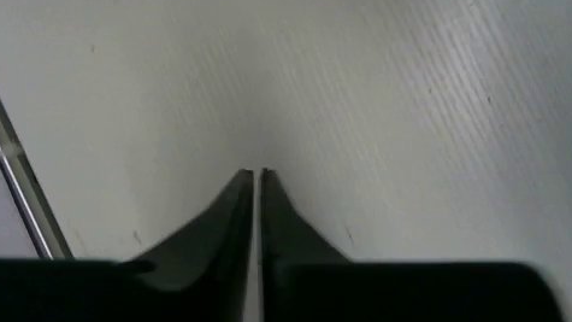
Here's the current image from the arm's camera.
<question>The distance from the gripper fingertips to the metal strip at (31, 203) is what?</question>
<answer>around 192 mm</answer>
